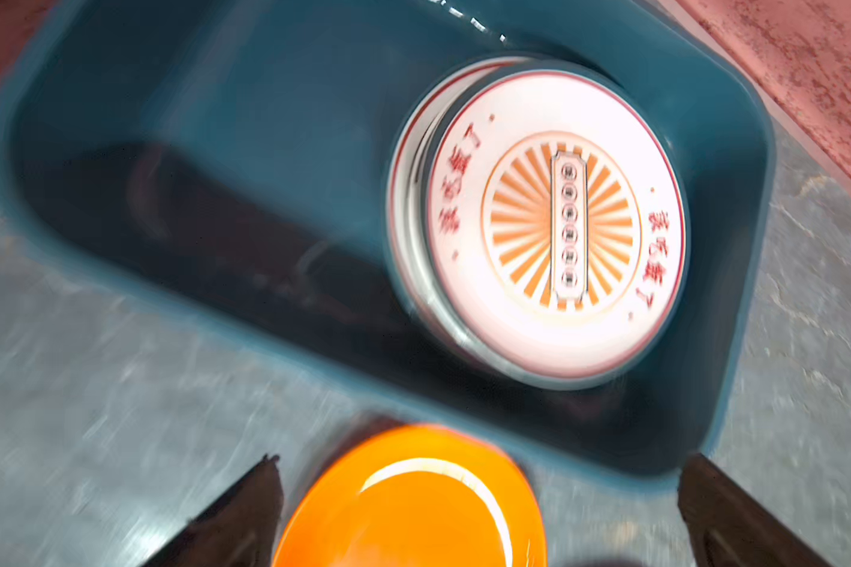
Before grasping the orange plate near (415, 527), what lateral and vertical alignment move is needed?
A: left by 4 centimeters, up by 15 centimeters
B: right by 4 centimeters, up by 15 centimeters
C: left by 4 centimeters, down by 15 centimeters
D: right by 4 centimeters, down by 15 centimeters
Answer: C
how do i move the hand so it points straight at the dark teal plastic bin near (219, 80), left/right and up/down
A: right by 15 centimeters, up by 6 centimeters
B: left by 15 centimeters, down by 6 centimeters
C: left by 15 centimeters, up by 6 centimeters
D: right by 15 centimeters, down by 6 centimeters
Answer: C
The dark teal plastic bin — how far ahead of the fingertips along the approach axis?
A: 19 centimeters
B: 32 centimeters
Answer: A
